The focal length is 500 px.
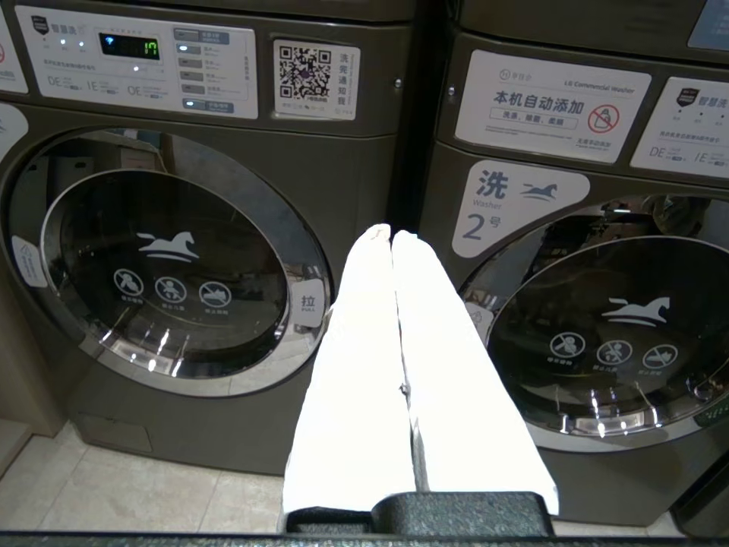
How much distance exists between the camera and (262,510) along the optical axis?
1124 millimetres

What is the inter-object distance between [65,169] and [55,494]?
2.720ft

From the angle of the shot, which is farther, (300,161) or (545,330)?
(545,330)

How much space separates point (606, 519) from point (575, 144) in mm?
944

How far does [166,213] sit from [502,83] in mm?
507

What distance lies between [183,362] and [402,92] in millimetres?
645

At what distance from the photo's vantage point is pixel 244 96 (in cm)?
60.3

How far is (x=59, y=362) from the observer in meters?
0.989

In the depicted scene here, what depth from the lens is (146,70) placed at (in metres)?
0.587

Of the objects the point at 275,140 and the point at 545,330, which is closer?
the point at 275,140

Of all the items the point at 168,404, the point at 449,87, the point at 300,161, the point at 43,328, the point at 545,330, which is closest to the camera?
the point at 449,87

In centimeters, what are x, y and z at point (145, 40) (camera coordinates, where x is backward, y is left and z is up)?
(-56.6, 25.4, 26.9)

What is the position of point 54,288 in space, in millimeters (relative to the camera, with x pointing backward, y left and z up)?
(-846, 543, -26)

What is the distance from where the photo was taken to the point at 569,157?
2.019 feet

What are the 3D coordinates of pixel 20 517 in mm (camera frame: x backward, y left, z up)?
(-1070, 769, -547)

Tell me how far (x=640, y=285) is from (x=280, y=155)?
1.809 ft

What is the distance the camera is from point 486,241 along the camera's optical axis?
70.7cm

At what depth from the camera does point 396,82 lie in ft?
2.009

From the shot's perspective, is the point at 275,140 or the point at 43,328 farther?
the point at 43,328

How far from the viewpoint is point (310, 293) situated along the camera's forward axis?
0.812m

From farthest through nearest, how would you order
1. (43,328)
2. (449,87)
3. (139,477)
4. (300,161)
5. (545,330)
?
(139,477)
(43,328)
(545,330)
(300,161)
(449,87)

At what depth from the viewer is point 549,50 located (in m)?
0.544

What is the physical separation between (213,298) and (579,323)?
1.968 feet
